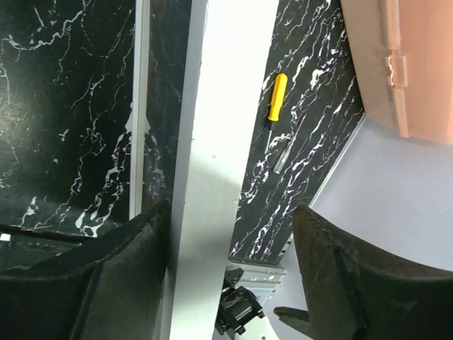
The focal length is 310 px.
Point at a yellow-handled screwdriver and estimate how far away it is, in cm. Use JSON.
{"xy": [280, 79], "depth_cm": 53.1}
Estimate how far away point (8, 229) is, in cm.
37.5
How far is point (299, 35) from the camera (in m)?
0.528
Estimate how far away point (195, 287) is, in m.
0.129
